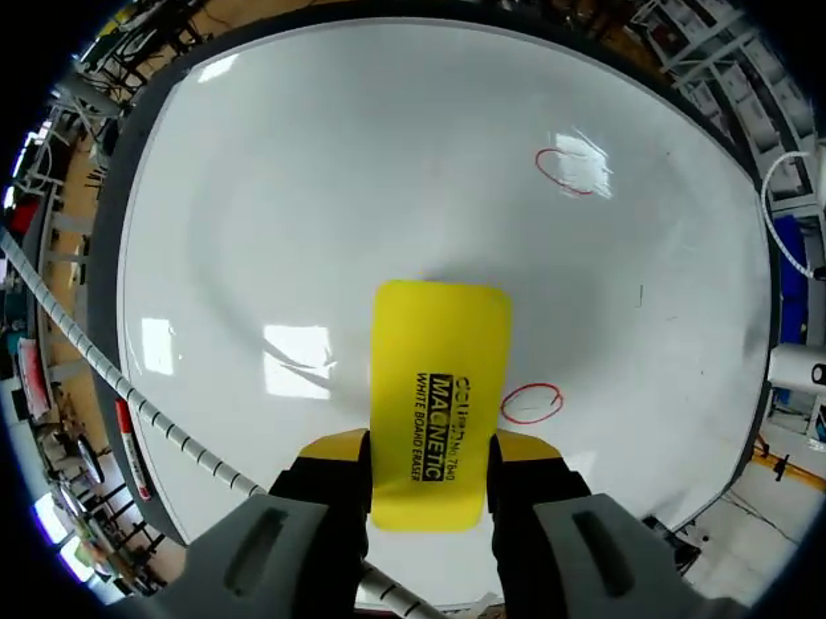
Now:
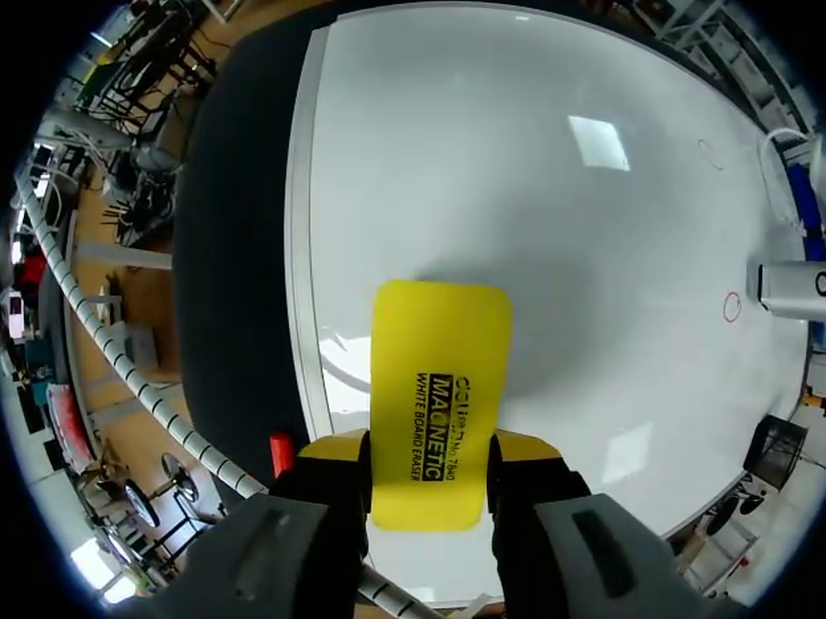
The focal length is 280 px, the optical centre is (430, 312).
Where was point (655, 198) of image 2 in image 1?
[357, 249]
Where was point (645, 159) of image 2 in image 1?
[365, 195]
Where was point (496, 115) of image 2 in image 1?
[214, 181]
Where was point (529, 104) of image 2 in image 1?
[245, 159]
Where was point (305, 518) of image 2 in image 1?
on the gripper
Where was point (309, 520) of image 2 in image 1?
on the gripper
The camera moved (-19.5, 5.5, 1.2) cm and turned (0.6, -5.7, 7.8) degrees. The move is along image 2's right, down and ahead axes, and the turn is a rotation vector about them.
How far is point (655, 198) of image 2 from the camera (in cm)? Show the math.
Match in image 1: (357, 249)
Lens distortion: too large to triangulate
Depth by eye ~ 14.2 cm
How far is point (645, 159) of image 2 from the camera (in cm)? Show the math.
Match in image 1: (365, 195)
Lens distortion: too large to triangulate
Depth by eye ~ 14.1 cm
